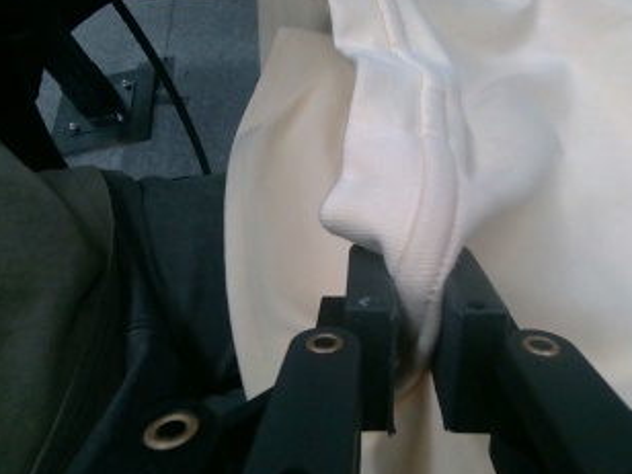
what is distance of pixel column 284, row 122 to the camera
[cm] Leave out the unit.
25.3
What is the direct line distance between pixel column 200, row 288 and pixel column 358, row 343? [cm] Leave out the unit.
31.9
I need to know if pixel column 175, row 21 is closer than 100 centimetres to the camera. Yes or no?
no
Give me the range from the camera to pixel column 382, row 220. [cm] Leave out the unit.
9.1
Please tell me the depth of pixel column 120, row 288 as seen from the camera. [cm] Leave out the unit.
35.2
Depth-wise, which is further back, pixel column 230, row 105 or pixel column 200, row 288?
pixel column 230, row 105
